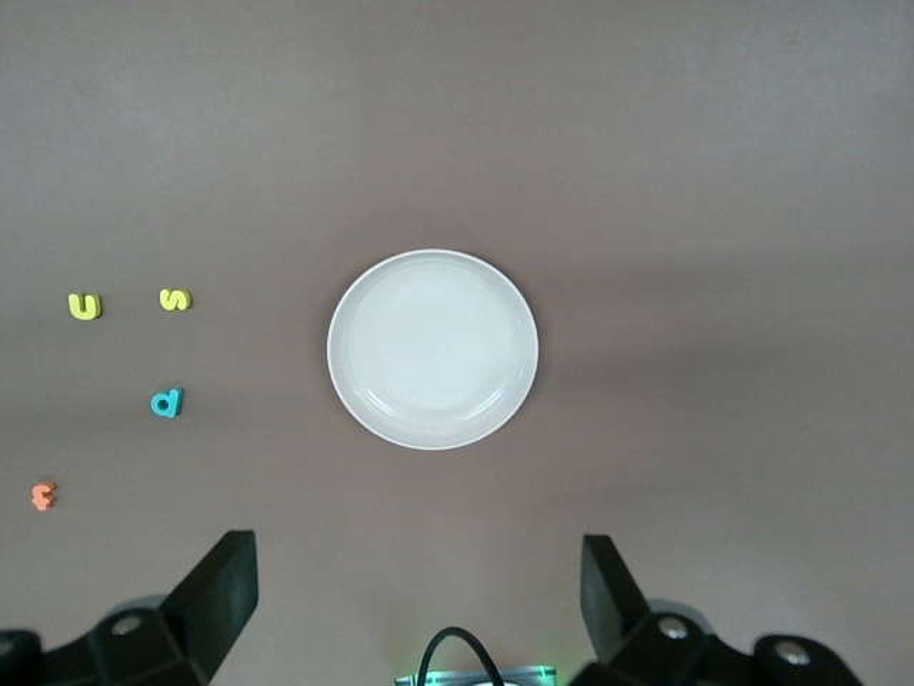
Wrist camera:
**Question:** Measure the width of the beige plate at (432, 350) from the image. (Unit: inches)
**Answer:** 7.9 inches.

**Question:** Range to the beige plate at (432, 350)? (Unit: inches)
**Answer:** 21.2 inches.

